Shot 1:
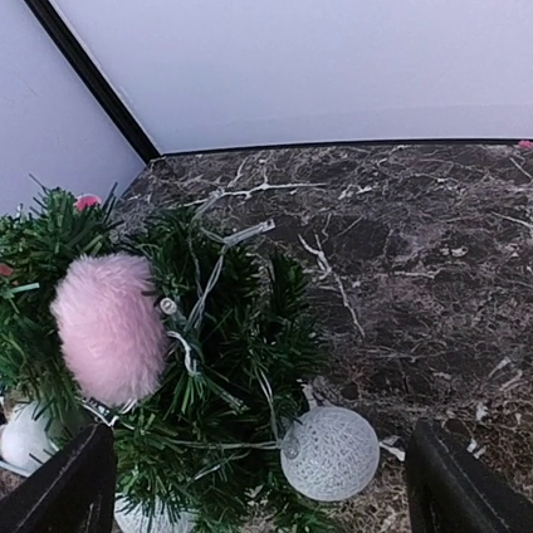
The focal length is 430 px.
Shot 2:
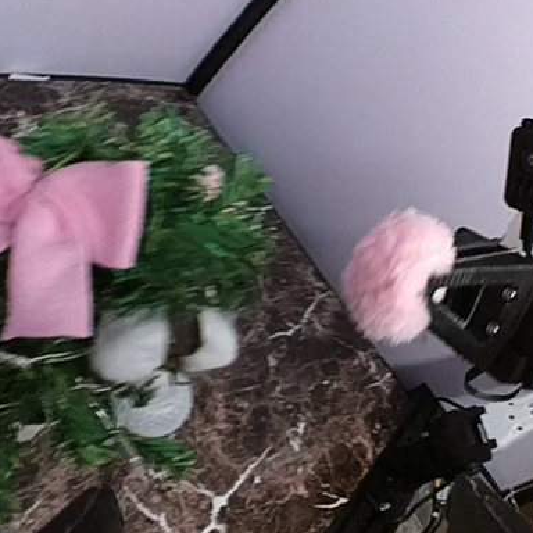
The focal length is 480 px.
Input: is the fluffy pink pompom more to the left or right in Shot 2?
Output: Right
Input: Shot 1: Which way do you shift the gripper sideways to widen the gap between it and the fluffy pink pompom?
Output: Right
